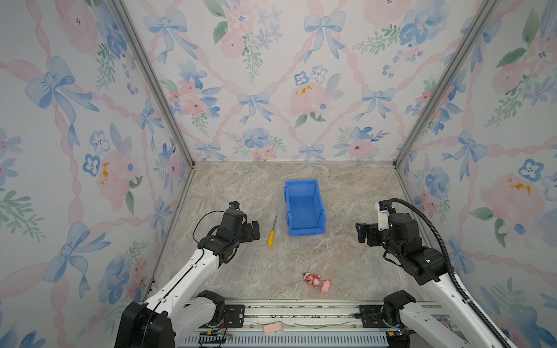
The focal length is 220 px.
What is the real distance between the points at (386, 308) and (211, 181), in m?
0.934
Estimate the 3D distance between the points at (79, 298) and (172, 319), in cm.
35.6
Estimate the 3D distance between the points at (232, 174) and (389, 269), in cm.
85.7
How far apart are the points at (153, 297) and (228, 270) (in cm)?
43.7
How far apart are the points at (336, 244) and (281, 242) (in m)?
0.236
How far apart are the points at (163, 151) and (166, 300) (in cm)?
75.2
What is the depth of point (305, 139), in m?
1.151
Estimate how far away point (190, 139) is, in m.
1.141
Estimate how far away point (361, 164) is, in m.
1.221
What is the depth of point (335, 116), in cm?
104.1
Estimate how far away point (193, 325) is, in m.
0.558
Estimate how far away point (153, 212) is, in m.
0.925
